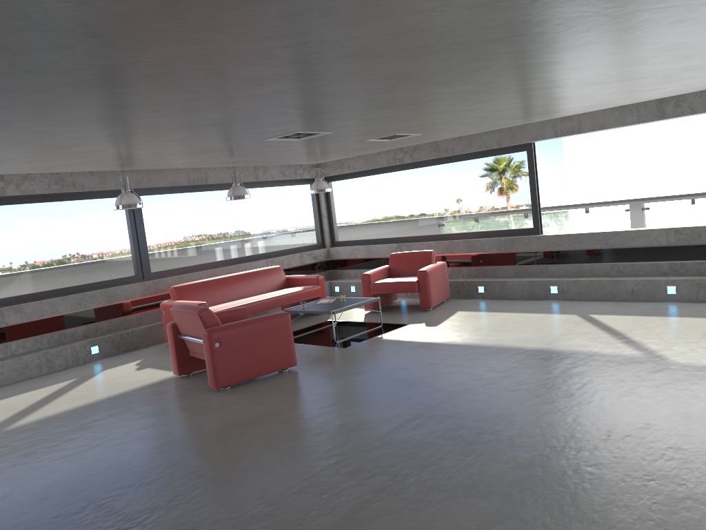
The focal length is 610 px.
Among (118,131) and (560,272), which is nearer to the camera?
(118,131)

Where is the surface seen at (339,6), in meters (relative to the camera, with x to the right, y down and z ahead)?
(-0.06, -1.14, 2.69)

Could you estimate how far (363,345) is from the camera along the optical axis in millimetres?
7819

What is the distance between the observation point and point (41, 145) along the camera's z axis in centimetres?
557

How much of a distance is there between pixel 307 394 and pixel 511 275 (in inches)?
212

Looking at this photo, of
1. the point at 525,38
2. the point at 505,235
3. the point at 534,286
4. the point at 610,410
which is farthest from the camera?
the point at 505,235

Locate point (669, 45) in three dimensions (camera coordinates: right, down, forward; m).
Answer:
(2.27, -1.57, 4.37)

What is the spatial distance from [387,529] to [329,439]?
1.46 m

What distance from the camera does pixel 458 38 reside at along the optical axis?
3491 millimetres

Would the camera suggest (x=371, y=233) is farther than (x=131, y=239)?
Yes

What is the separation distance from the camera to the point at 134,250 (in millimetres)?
9798

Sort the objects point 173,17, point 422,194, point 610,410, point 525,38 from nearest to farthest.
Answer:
point 173,17, point 525,38, point 610,410, point 422,194

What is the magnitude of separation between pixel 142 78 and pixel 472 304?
719cm

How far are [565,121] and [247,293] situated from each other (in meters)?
5.74

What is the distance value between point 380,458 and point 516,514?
117 centimetres

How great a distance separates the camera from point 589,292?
357 inches

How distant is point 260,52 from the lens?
129 inches

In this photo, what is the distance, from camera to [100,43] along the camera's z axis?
9.22 ft

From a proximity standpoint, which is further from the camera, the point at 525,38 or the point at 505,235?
the point at 505,235

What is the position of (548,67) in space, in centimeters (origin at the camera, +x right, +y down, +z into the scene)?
(148, -150, 464)

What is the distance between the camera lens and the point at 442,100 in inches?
222

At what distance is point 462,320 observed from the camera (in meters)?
8.65

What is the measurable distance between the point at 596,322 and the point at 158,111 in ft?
18.7
